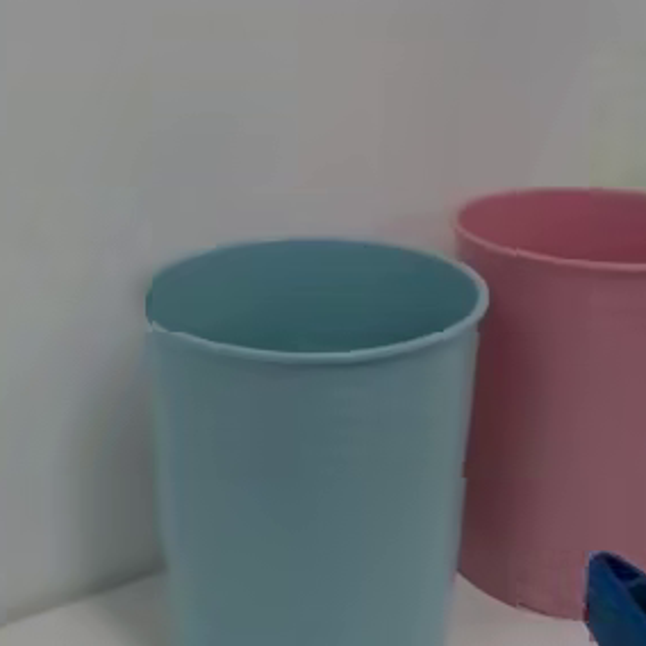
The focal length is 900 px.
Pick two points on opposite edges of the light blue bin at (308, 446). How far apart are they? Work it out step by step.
True span ≈ 14.4 cm
Edge pixels: (160, 500), (460, 500)
Span in the image = 460 - 160 = 300 px
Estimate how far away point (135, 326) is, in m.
0.514
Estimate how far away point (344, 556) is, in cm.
39.3
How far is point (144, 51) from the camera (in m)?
0.461
